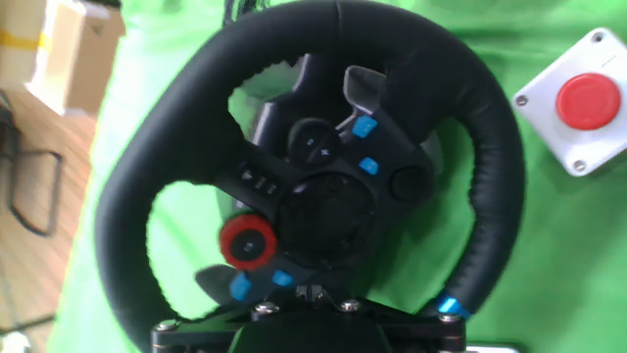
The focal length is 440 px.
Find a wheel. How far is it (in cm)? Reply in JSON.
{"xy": [147, 147], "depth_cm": 22.9}
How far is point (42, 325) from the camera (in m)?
2.270
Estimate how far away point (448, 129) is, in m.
0.401
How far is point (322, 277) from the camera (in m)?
0.309
